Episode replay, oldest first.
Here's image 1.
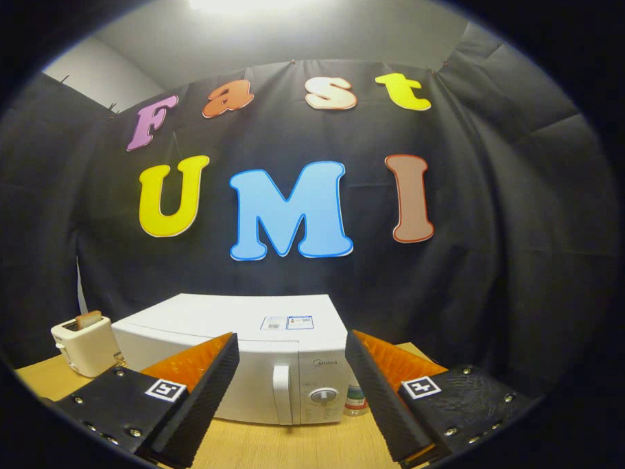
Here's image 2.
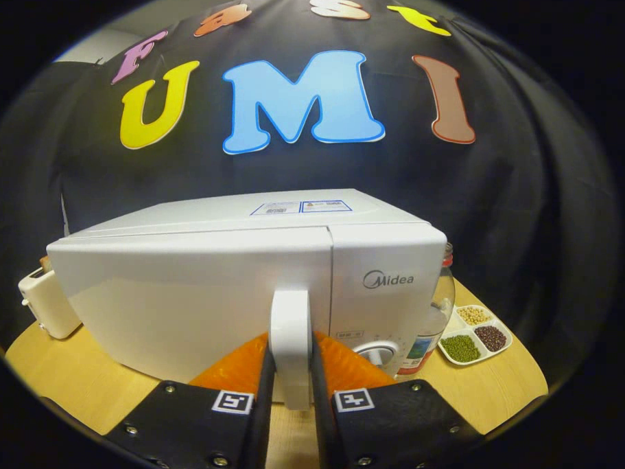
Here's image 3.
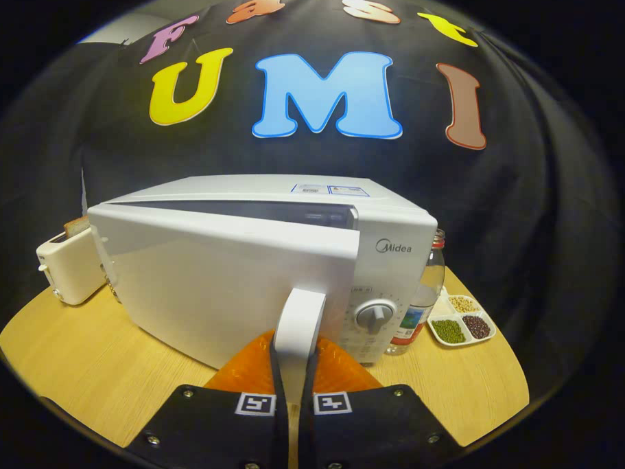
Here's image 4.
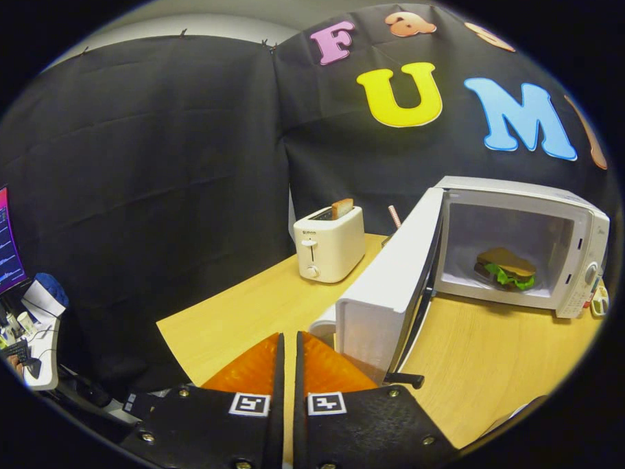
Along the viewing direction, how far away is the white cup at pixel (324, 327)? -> ~5.0 inches
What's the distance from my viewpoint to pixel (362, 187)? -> ~32.2 inches
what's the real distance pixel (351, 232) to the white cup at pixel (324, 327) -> ~16.5 inches
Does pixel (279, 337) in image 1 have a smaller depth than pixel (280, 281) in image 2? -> no
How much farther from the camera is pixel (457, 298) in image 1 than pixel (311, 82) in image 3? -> 5.1 inches
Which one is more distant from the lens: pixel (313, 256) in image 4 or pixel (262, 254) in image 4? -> pixel (262, 254) in image 4
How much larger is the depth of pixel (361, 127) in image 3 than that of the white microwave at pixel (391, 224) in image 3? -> ~11.5 inches
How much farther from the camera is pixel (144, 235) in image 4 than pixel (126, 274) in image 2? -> 19.3 inches
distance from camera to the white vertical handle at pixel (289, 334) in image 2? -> ~3.9 inches
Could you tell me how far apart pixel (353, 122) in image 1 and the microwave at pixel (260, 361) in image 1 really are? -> ~29.3 inches
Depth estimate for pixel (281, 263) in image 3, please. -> ~4.6 inches
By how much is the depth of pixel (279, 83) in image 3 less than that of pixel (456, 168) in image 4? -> 5.6 inches
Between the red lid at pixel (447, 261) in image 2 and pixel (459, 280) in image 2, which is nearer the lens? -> the red lid at pixel (447, 261) in image 2
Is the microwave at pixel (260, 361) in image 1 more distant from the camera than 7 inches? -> yes
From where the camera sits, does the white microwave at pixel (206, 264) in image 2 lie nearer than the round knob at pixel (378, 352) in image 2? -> yes
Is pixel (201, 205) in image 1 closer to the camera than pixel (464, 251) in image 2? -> no
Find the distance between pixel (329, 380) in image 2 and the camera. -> ~3.1 inches
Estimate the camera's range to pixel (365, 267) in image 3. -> ~6.8 inches
